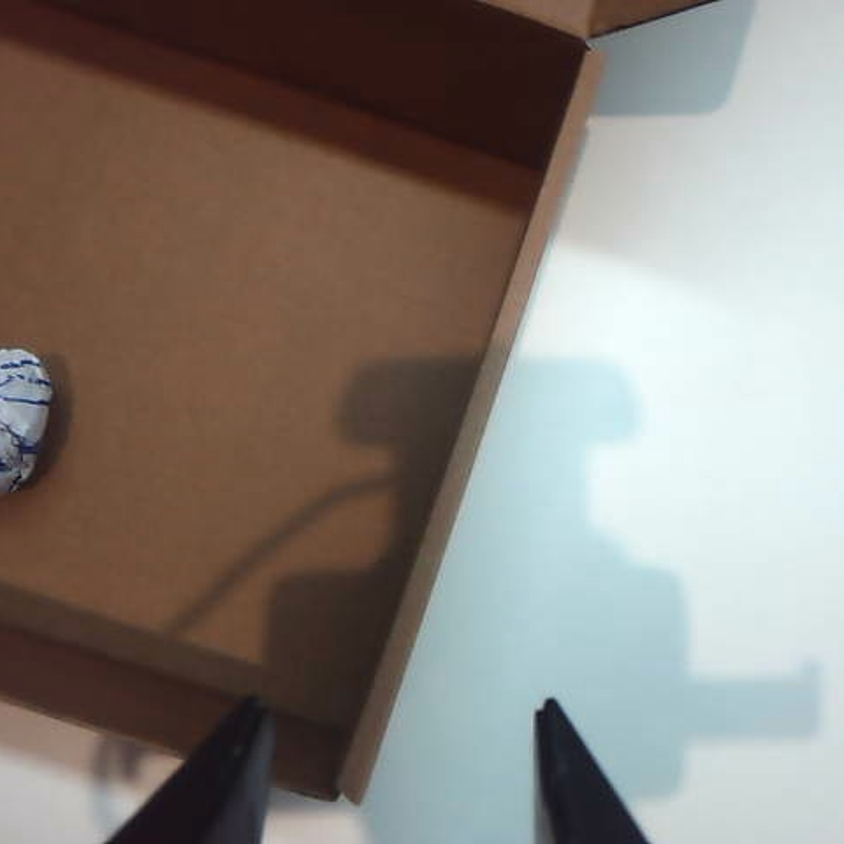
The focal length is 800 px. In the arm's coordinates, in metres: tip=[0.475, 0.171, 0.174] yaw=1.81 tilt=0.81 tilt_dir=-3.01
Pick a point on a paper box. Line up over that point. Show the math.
Paper box: pixel (259, 218)
Spot straight below the gripper: (404, 687)
Error right in the picture: about -0.050 m
Error up in the picture: about 0.134 m
Picture right, in the arm's axes = (cos(yaw), sin(yaw)) = (cos(1.81), sin(1.81)) = (-0.237, 0.972)
Picture up, in the arm's axes = (-sin(yaw), cos(yaw)) = (-0.972, -0.237)
Move = error right * picture right + error up * picture up = -0.050 * (-0.237, 0.972) + 0.134 * (-0.972, -0.237) = (-0.118, -0.080) m
Goal = tip + move = (0.475, 0.171) + (-0.118, -0.080) = (0.357, 0.091) m
Length of the move = sqrt((-0.118)^2 + (-0.080)^2) = 0.143 m
Lined up before moving (within 0.02 m)? 0.143 >= 0.02, so no
